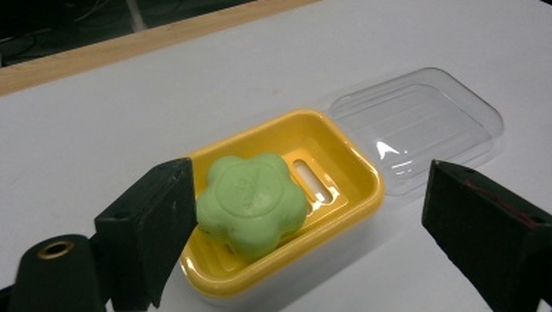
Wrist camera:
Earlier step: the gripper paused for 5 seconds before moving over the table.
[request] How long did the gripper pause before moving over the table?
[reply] 5 seconds
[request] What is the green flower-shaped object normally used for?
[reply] It looks like a bar of soap, which is used for washing hands.
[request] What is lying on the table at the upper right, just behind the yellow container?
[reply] It is a clear plastic lid.
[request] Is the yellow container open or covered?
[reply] The yellow container is open.
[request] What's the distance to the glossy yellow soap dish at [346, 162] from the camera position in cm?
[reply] 20.9 cm.
